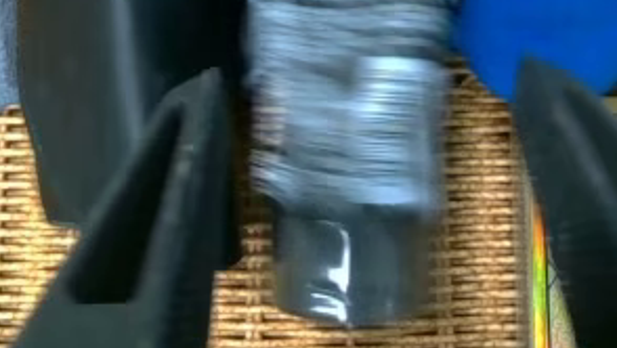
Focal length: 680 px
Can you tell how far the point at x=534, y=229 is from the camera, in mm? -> 205 mm
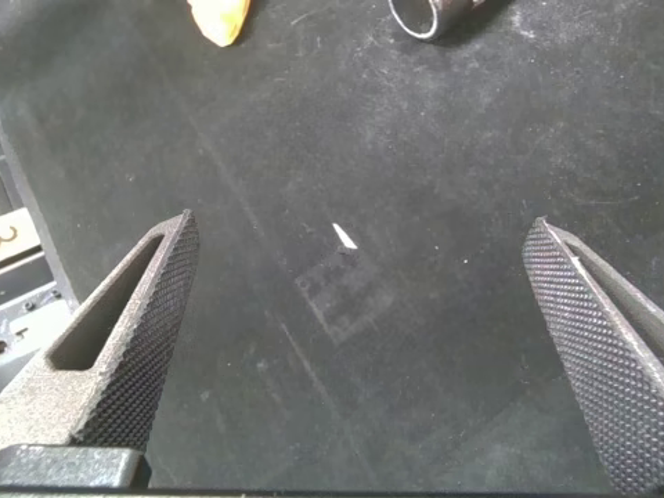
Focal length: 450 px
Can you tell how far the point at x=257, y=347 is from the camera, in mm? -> 283 mm
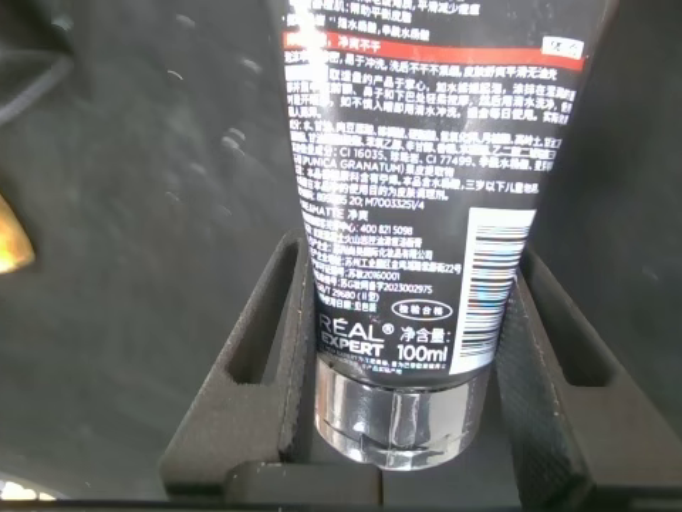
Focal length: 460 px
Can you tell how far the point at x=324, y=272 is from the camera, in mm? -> 96 mm
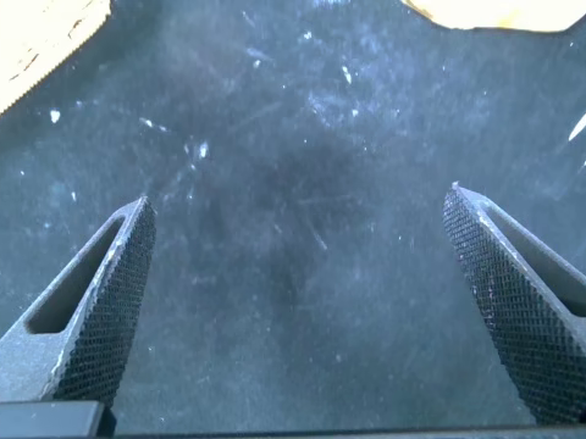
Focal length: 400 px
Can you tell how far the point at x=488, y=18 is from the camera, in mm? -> 257 mm
